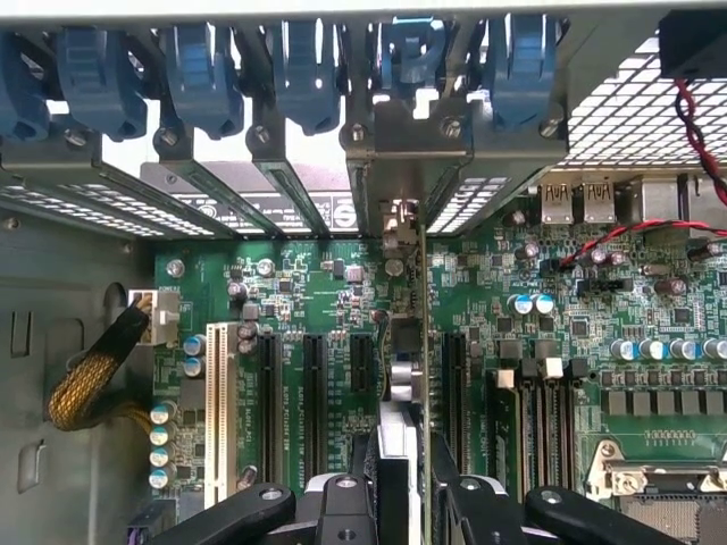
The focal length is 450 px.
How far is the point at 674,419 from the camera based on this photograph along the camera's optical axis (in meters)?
0.20

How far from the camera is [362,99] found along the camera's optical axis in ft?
0.31

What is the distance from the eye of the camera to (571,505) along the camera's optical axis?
8.7 centimetres

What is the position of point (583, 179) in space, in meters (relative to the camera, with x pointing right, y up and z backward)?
(0.091, 0.040, -0.183)

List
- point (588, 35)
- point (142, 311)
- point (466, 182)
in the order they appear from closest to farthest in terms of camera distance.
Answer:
point (588, 35) → point (466, 182) → point (142, 311)

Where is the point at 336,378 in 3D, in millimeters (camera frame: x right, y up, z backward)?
(-12, -46, -202)

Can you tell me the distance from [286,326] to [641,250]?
0.543ft

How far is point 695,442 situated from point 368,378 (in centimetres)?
14.8

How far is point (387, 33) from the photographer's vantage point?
0.09m

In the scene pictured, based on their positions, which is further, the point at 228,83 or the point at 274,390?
the point at 274,390

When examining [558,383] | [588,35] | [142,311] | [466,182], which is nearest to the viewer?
[588,35]

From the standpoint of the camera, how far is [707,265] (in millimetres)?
201

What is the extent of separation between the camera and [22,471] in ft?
0.46

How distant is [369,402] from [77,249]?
134 millimetres

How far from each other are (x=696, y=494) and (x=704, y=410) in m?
0.04

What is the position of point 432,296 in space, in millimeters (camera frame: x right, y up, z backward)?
(32, -9, -204)

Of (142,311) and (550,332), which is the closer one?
(142,311)

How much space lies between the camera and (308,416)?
0.657 ft

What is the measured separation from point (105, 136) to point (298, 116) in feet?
0.15

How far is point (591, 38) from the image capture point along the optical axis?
0.276ft

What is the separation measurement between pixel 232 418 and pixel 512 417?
0.12 metres

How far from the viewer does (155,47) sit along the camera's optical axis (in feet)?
0.28

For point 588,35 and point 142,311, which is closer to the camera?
point 588,35
